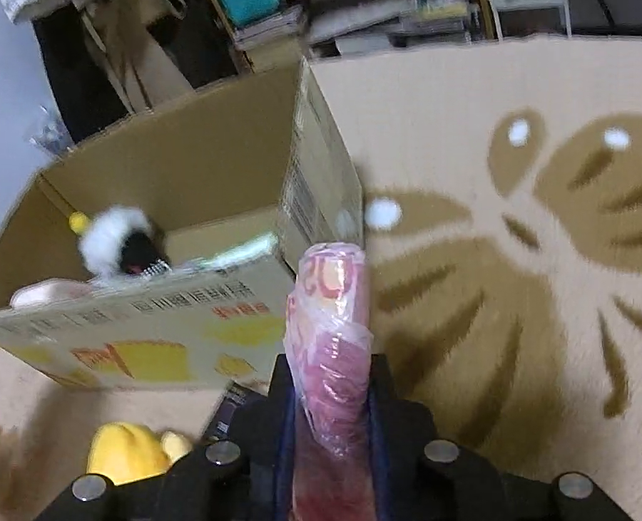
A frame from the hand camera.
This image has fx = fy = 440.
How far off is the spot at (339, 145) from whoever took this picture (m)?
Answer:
0.264
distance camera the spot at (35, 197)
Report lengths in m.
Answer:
0.298
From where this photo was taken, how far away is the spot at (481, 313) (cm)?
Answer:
22.2
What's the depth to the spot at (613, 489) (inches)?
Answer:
5.5
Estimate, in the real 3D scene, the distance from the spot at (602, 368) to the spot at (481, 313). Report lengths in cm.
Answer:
7.2
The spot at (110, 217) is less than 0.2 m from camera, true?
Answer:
Nope
